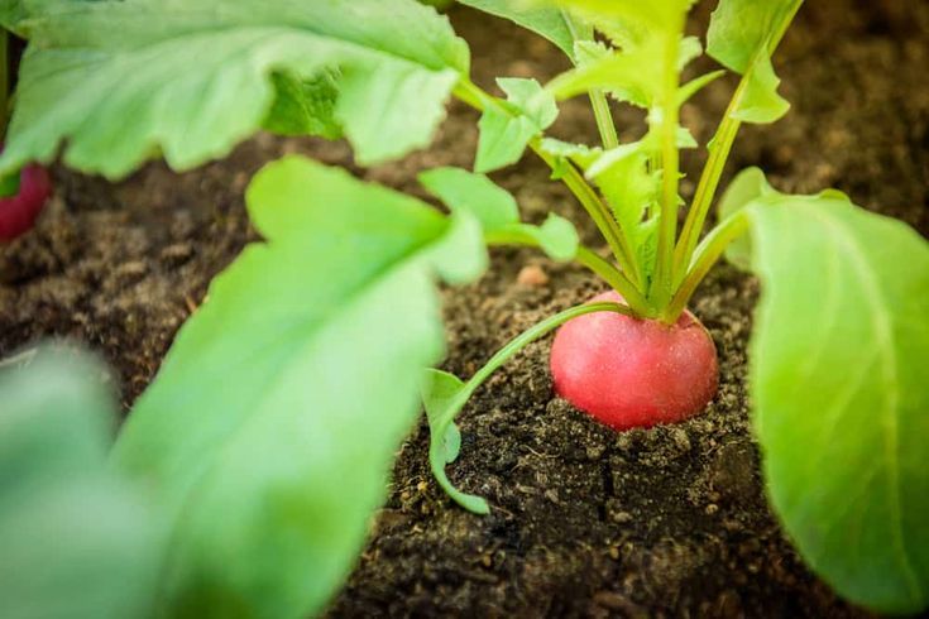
Prompt: how long is the radish at [635, 366]
A: 2 cm
B: 3 cm
Response: B

